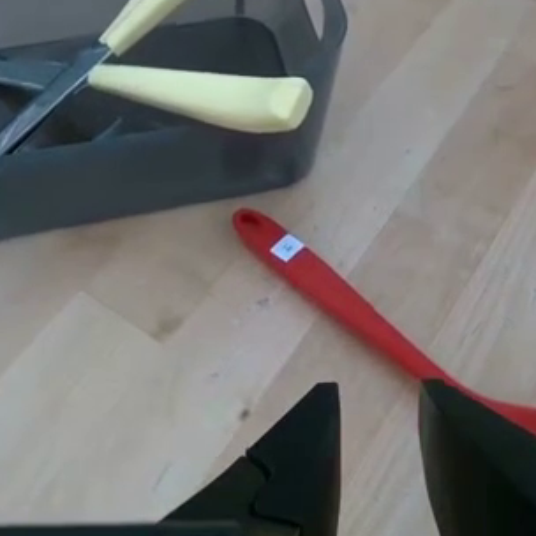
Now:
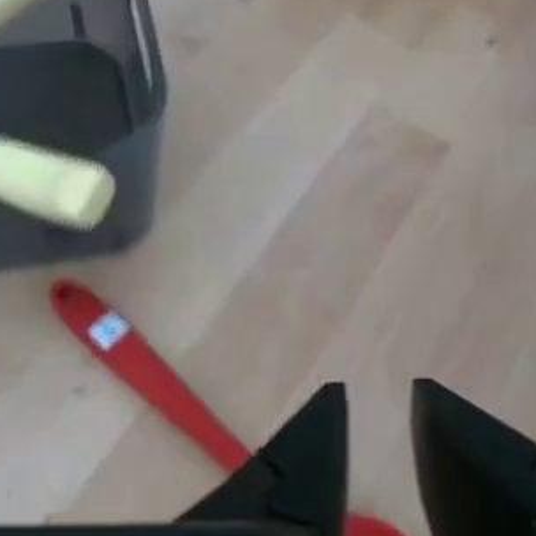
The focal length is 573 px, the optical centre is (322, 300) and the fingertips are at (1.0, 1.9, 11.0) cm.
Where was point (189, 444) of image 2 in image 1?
[363, 346]
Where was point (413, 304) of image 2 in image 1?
out of view
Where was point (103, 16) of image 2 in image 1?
out of view
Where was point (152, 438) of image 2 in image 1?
[330, 341]
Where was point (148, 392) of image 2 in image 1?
[324, 301]
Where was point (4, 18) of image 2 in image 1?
out of view
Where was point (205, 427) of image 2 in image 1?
[378, 330]
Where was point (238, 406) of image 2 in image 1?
[405, 313]
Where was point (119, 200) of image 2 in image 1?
[309, 115]
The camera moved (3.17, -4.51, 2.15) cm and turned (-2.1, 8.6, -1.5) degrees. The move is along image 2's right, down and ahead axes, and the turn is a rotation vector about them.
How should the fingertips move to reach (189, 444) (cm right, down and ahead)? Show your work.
In image 1: (363, 346)
Lens distortion: small
Without the rotation = (363, 346) rotated by (2.1, -8.6, 1.5) degrees = (276, 325)
Shift in y = 325 - 444 = -119 px
Pixels from centre = 325 - 300 = 25 px
Depth = (focal length × move down - pixels from centre × move ahead) / shift = (573 × (-4.51) - 25 × 2.15) / (-119) = (-2584.23 - 53.75) / (-119) = -2637.98 / (-119) = 22.2 cm
Right of the camera = (x - centre x) × depth / focal length = (189 - 322) × 22.2 / 573 = -5.2 cm
Down from the camera = (y - centre y) × depth / focal length = (444 - 300) × 22.2 / 573 = 5.6 cm
Offset = (right, down, depth) - fingertips = (-5.2, 5.6, 22.2) - (1.0, 1.9, 11.0) = (-6.2, 3.7, 11.2) cm
Would the fingertips close on that exact spot? no
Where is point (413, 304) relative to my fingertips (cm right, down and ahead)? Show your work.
In image 1: out of view, so can't triangulate
Depth ≈ 26.7 cm
Right of the camera = (x - centre x) × depth / focal length = (413 - 322) × 26.7 / 573 = 4.2 cm
Down from the camera = (y - centre y) × depth / focal length = (304 - 300) × 26.7 / 573 = 0.2 cm
Offset = (right, down, depth) - fingertips = (4.2, 0.2, 26.7) - (1.0, 1.9, 11.0) = (3.2, -1.7, 15.7) cm
Would the fingertips close on that exact spot? no
